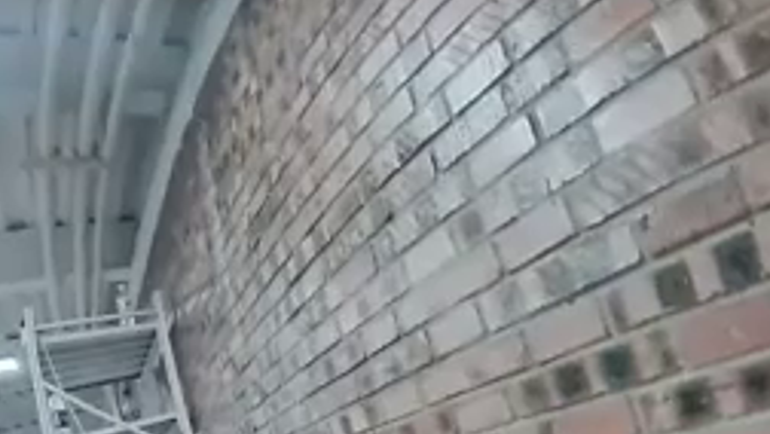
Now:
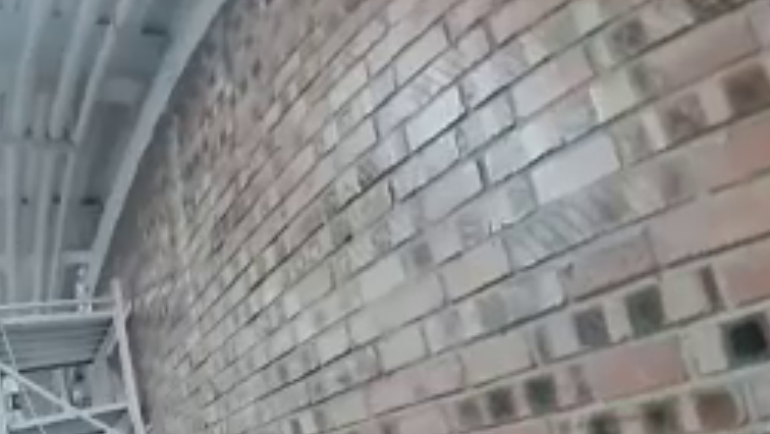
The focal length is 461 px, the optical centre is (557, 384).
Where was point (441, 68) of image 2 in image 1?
[479, 24]
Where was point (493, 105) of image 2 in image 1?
[541, 53]
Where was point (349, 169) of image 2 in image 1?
[386, 145]
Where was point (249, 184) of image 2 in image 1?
[281, 176]
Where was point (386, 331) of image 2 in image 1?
[437, 312]
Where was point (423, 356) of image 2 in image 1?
[480, 335]
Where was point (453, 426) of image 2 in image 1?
[518, 409]
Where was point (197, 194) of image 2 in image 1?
[229, 194]
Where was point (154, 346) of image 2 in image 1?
[198, 354]
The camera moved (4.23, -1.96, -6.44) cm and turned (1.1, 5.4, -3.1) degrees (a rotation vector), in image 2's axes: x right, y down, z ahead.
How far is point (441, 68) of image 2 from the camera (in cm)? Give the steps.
In image 1: (479, 24)
Lens distortion: too large to triangulate
Estimated depth ~ 58.7 cm
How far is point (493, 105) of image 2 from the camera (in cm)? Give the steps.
In image 1: (541, 53)
Lens distortion: too large to triangulate
Estimated depth ~ 55.4 cm
